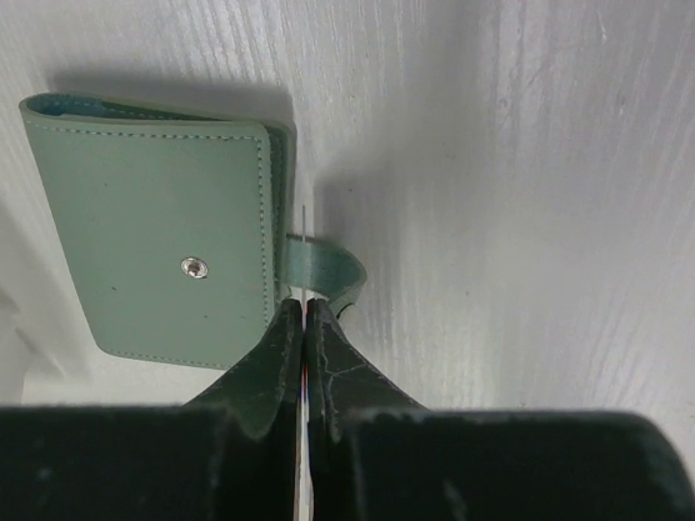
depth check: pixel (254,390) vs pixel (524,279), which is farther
pixel (524,279)
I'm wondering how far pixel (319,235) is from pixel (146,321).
73 millimeters
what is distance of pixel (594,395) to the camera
217 millimeters
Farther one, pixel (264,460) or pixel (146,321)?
pixel (146,321)
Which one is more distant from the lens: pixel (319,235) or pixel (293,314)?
pixel (319,235)
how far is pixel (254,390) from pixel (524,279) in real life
124 millimeters
